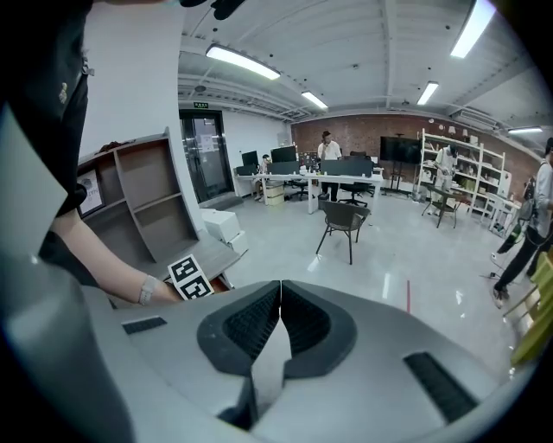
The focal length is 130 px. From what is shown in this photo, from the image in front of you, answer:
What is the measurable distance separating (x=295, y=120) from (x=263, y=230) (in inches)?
194.89

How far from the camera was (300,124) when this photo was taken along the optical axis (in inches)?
182.63

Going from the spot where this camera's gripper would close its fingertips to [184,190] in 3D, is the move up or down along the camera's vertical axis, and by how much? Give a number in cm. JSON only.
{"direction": "up", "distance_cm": 21.8}

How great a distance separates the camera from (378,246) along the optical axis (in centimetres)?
148.2

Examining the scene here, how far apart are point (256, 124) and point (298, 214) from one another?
3601 mm

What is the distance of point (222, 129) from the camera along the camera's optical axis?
10.259 feet

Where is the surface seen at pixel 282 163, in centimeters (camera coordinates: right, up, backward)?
(4.4, 111.1, -250.8)

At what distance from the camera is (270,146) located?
4600 millimetres

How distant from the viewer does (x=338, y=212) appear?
3.904ft

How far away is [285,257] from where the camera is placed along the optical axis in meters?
1.55

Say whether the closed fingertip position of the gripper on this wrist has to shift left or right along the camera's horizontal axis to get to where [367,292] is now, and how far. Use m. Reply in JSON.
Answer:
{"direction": "right", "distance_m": 0.805}

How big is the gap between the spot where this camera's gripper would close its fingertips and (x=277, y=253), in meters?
1.57

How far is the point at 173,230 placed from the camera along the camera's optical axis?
2.122 ft

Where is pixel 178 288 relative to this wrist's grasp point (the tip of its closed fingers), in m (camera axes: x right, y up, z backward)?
(-0.196, -0.087, -0.100)

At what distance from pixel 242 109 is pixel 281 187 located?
267.8cm

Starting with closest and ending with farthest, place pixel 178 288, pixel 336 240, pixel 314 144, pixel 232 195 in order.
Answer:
pixel 178 288
pixel 336 240
pixel 232 195
pixel 314 144

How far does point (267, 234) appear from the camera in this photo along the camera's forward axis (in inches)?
81.20

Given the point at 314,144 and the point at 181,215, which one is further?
the point at 314,144

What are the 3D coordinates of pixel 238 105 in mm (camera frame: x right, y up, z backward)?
(-1138, 3152, -2885)

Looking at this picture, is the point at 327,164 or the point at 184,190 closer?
the point at 184,190

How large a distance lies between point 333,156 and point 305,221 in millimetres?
1425

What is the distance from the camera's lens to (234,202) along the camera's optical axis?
367.2 cm

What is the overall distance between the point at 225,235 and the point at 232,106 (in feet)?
11.82

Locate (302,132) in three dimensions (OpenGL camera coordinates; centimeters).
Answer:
(93.0, 348.0, -473.4)

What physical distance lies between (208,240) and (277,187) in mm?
2732

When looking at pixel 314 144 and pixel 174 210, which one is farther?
pixel 314 144

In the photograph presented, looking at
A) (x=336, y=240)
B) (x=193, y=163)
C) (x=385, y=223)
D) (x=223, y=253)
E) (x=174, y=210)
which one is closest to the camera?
(x=223, y=253)
